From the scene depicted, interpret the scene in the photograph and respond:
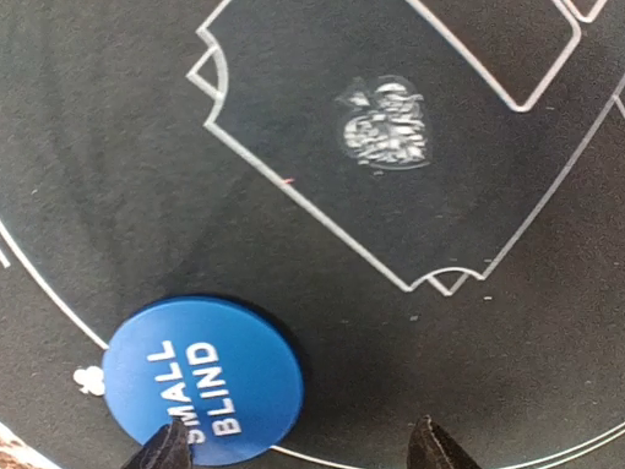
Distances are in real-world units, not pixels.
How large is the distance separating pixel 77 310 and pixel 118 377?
1.9cm

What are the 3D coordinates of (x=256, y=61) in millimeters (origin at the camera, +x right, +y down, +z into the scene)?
(-11, -35, 80)

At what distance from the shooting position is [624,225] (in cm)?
10.2

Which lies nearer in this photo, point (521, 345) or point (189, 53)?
point (189, 53)

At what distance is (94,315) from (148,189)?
3.3 cm

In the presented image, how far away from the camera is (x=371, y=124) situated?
0.086 meters

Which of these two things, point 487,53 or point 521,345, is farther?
point 521,345

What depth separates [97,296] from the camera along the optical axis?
3.43 inches

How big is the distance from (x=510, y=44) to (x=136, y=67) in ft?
0.276

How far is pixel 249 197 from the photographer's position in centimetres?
8.6

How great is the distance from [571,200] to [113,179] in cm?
11.2

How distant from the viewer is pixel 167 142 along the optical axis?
0.081 metres

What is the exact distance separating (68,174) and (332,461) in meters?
0.101

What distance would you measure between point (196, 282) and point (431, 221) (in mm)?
54

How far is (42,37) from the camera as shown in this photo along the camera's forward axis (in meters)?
0.072

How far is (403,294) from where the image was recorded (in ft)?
0.316

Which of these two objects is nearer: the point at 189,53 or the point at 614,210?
the point at 189,53

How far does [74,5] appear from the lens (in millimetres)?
71

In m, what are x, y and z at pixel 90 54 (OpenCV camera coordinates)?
(-0.047, -0.038, 0.074)

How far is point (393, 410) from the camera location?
0.343 ft

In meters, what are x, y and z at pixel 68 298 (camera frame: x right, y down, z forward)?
(-0.057, 0.015, 0.086)
